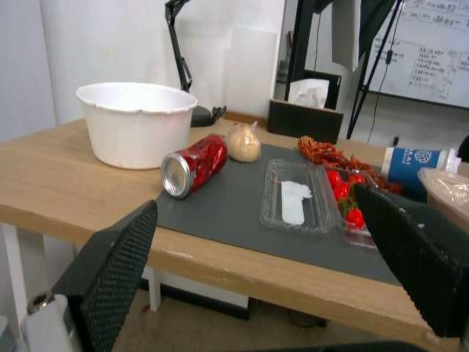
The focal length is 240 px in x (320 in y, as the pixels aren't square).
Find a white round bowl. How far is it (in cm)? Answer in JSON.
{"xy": [137, 121], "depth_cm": 40.1}
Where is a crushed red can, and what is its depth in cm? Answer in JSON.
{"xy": [188, 167], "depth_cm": 36.1}
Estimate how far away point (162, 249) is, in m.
0.288
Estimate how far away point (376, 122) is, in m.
2.677
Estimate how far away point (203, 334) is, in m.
1.106
